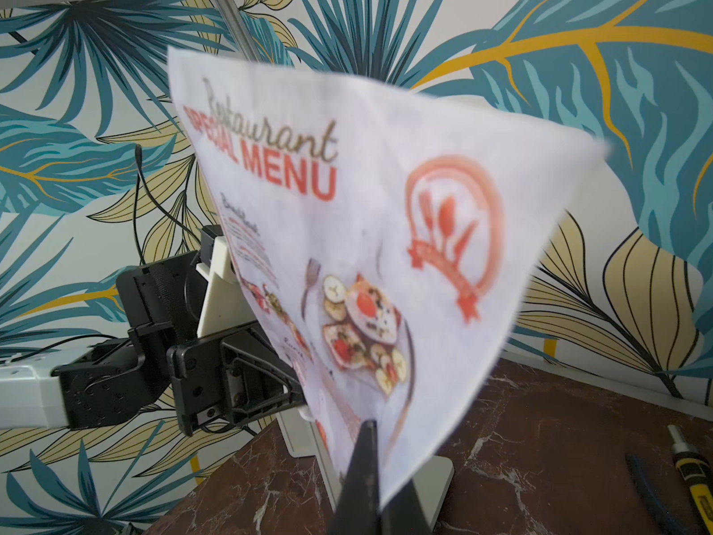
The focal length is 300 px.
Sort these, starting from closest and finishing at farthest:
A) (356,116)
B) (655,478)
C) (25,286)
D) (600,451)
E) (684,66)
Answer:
(356,116) → (684,66) → (655,478) → (600,451) → (25,286)

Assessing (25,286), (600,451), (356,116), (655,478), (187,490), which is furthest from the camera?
(187,490)

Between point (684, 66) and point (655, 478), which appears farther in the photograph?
point (655, 478)

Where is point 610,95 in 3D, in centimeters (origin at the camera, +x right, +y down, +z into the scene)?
(25.4, -16.0, 28.2)

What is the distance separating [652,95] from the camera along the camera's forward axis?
25.8cm

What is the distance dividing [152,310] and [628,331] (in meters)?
0.554

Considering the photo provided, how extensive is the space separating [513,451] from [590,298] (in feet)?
0.716

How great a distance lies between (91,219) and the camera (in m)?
0.659

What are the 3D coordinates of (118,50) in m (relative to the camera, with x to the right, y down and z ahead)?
(-0.508, -0.435, 0.674)

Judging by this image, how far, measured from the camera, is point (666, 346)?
34.2cm

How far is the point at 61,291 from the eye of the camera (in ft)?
2.104

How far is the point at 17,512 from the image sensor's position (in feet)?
2.041

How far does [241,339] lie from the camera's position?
24.1 cm

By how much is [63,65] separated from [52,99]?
0.225ft

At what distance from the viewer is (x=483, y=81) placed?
37.6 cm

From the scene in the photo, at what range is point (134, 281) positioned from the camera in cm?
29.7

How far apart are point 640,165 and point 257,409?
16.41 inches

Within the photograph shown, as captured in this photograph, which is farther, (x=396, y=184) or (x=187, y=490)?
(x=187, y=490)

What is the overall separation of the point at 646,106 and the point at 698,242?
0.137 m

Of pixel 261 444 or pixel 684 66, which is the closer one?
pixel 684 66

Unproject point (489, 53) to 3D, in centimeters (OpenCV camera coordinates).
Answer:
(16.4, -24.5, 35.6)

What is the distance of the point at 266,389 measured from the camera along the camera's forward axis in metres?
0.243

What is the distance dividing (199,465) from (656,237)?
3.123ft
